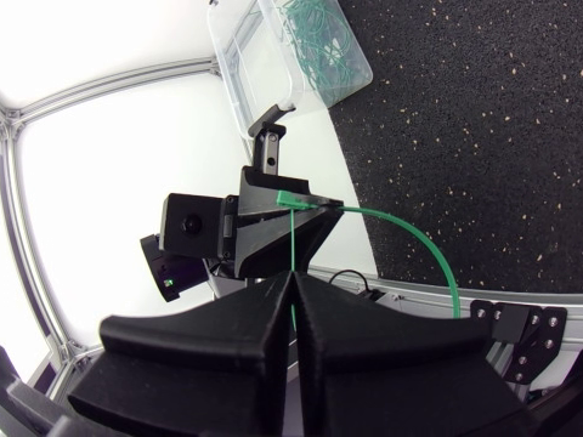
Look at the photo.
Prompt: I'd like the distance from the camera to the surface at (330, 13). Report lengths in mm. No need to be exact. Reply in plain English.
Response: The depth of the surface at (330, 13) is 350mm.

Prompt: Who's closer to the camera, the surface at (98, 62) or the surface at (185, 259)? Reply in plain English.
Response: Of the surface at (98, 62) and the surface at (185, 259), nearest the camera position is the surface at (185, 259).

Prompt: Find the depth of the surface at (391, 234). Report lengths in mm. No need to be exact. Reply in plain English.
Response: The surface at (391, 234) sits 474mm from the camera.

Prompt: Less than 200mm between the lens and the surface at (429, 197)?
Response: no

Prompt: What's the 3D distance the surface at (330, 13) to the surface at (185, 259)? Report lengths in mm. No need to be exact. Reply in plain English.
Response: The surface at (330, 13) and the surface at (185, 259) are 413mm apart.

Prompt: What's the camera's distance to the surface at (265, 13)? Report lengths in mm. No need to be exact. Reply in plain English.
Response: Along the camera's viewing axis, the surface at (265, 13) is 272mm out.

